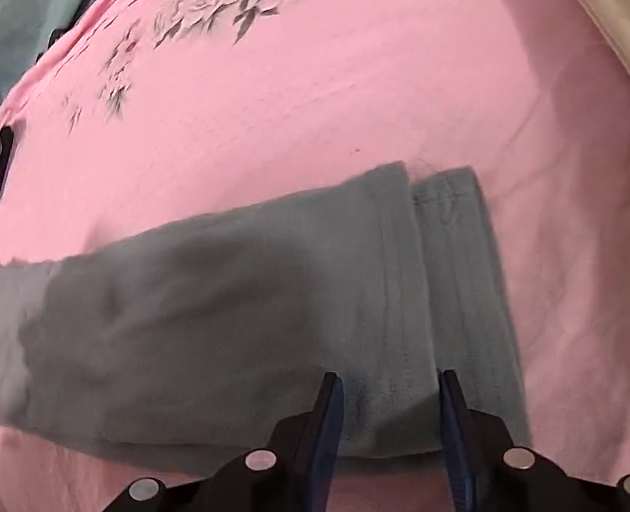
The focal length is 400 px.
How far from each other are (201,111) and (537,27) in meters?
0.202

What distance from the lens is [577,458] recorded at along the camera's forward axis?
0.293ft

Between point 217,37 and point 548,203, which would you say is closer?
point 548,203

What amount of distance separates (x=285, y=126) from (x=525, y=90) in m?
0.117

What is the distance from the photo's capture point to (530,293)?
4.65 inches

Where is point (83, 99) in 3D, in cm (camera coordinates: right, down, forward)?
(-27.1, -17.8, 37.9)

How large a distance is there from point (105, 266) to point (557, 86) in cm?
25.7

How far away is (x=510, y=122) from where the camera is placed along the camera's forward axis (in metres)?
0.151

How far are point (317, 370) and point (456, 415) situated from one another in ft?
0.176

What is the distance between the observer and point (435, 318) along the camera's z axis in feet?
0.399

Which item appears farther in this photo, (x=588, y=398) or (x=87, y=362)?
(x=87, y=362)

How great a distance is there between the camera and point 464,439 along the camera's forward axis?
78 mm

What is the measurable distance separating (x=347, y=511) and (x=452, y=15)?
240 millimetres

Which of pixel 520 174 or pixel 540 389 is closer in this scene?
pixel 540 389

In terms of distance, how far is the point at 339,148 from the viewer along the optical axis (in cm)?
17.4

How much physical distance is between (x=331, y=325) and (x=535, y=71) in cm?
15.2

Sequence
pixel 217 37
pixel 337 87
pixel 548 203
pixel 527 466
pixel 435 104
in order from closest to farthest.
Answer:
pixel 527 466
pixel 548 203
pixel 435 104
pixel 337 87
pixel 217 37

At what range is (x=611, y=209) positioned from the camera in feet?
0.386

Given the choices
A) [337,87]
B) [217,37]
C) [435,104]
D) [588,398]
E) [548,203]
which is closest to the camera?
[588,398]

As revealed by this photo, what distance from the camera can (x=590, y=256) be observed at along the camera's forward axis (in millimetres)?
114

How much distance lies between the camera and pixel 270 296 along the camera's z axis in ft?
0.489

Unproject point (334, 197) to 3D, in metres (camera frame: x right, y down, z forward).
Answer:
(0.007, -0.022, 0.153)

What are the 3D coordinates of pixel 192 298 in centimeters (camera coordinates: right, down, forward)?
(-5.4, 1.8, 16.9)
